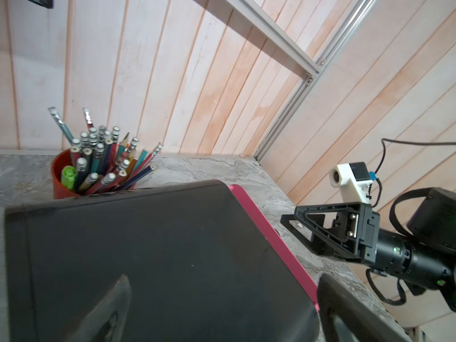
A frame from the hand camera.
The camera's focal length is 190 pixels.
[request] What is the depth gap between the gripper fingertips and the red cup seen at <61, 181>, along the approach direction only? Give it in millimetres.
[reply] Along the gripper's pointing direction, the red cup seen at <61, 181> lies ahead of the fingertips by 121 millimetres.
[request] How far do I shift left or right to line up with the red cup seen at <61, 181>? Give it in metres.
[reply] Taken left-right from the claw, the red cup seen at <61, 181> is located 0.176 metres to the left.
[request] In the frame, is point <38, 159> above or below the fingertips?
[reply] Point <38, 159> appears above the fingertips in the frame.
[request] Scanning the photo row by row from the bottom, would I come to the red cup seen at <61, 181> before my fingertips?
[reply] No.
